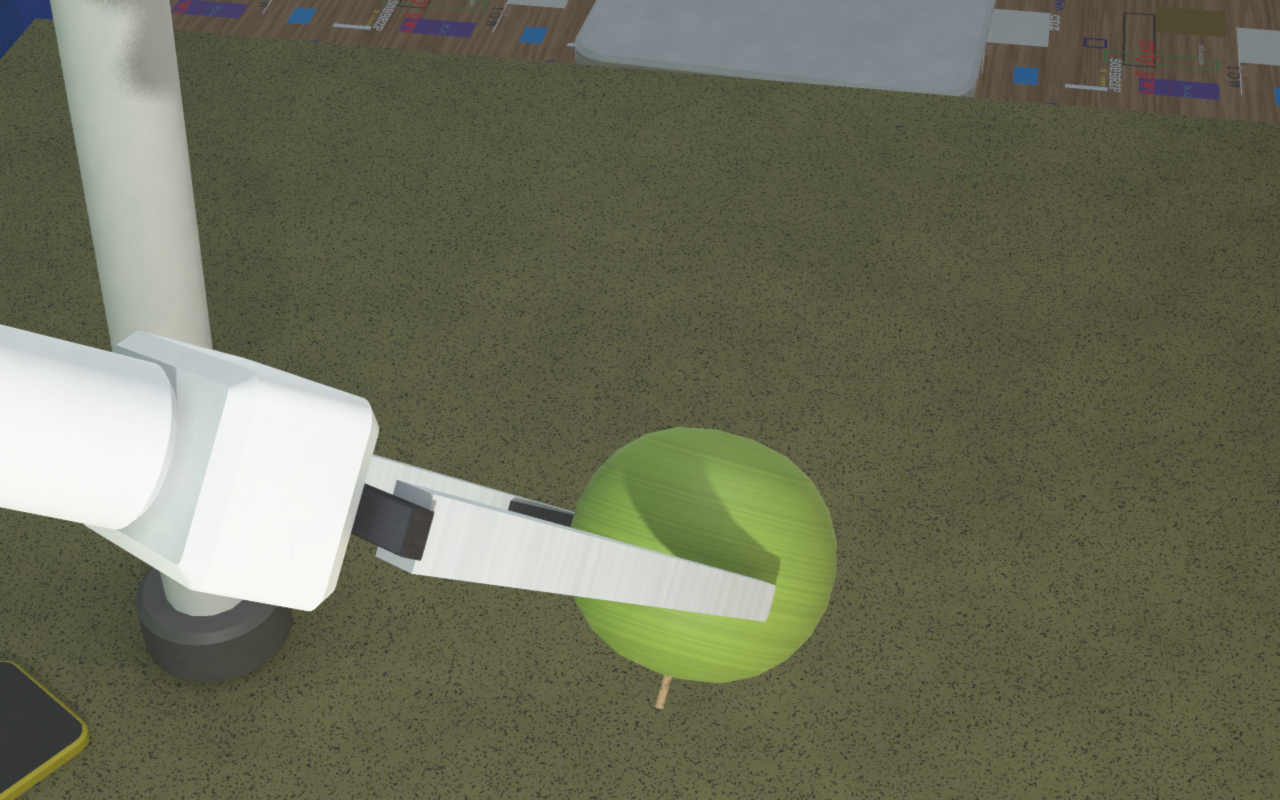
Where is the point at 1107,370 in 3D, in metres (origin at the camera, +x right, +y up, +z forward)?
(0.272, 0.017, 1.137)

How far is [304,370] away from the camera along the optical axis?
3.779 ft

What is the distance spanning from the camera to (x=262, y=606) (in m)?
0.959

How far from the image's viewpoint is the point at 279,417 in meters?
0.435

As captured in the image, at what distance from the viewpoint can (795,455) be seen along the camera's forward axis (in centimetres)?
108.7

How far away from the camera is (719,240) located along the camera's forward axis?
4.074ft

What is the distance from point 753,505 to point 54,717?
533 millimetres

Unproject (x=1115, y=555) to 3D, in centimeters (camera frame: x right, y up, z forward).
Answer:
(24.9, -8.1, 102.3)

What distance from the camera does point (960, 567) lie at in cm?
101.9

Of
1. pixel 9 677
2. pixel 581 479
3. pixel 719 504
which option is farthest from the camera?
pixel 581 479

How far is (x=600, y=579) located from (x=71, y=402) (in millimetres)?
132

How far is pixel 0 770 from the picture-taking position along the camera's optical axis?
0.919m

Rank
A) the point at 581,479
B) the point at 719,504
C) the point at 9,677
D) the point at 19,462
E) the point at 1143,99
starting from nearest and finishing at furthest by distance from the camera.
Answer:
the point at 19,462, the point at 719,504, the point at 9,677, the point at 581,479, the point at 1143,99

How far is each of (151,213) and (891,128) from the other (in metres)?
0.677

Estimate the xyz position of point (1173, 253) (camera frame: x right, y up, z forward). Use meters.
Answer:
(0.333, 0.091, 1.222)

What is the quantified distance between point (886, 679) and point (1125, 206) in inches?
17.39

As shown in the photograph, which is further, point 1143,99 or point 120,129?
point 1143,99

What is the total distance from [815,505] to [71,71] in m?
0.354

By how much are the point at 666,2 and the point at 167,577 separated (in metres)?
1.393

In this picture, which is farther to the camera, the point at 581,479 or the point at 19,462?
the point at 581,479

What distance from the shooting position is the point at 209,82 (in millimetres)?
1400

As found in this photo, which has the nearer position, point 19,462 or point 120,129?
point 19,462

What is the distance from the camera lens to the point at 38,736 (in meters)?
0.934
